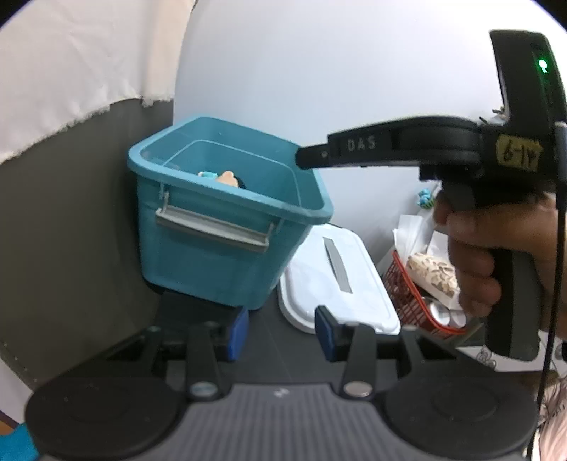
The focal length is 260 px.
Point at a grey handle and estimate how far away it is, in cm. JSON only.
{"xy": [181, 220], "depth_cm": 18.1}
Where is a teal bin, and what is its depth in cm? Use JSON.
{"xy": [195, 250], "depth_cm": 24.4}
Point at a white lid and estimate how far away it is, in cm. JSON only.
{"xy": [308, 282], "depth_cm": 36.1}
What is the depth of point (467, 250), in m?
0.11
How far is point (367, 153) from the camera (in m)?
0.10
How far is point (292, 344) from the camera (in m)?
0.29
